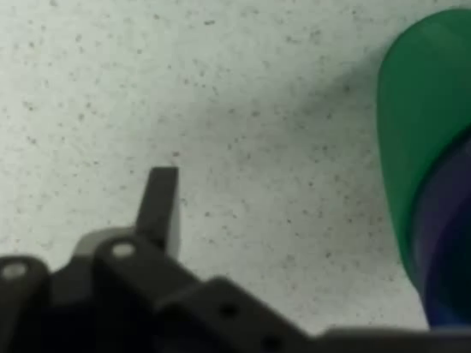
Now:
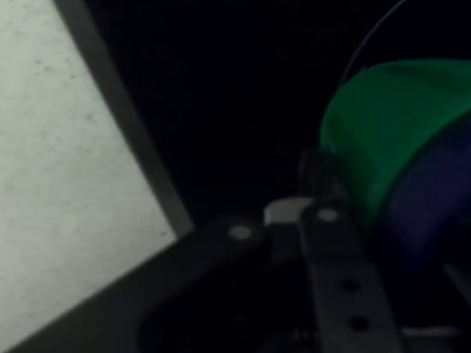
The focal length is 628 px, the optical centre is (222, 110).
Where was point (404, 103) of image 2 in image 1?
moved
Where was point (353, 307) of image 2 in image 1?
on the gripper
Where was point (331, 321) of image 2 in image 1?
on the gripper
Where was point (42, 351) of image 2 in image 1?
on the gripper
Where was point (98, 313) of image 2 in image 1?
on the gripper
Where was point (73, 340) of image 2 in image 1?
on the gripper
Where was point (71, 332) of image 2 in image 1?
on the gripper
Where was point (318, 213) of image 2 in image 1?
on the gripper
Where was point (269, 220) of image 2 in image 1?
on the gripper
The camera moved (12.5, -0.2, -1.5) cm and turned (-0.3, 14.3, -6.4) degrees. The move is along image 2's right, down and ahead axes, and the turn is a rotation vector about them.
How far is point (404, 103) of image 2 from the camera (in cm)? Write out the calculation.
Same point in image 1: it moved, so can't triangulate
Depth ≈ 15.3 cm
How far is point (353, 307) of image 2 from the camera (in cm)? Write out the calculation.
Same point in image 1: it moves with the camera, so can't triangulate
Depth ≈ 9.3 cm
